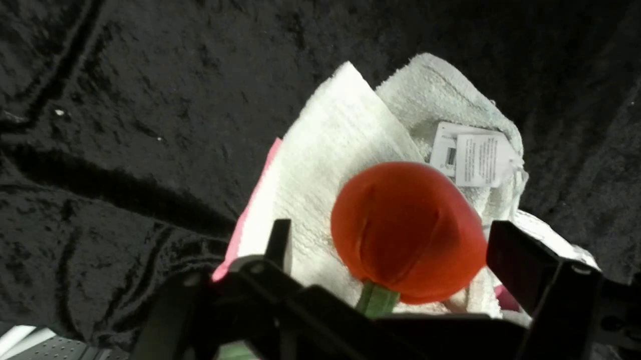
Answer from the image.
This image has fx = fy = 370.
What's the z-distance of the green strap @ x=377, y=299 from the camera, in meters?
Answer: 0.193
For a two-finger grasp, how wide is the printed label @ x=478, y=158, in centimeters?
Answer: 5.3
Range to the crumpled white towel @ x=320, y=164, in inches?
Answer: 9.2
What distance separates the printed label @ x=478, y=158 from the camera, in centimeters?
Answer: 23.1
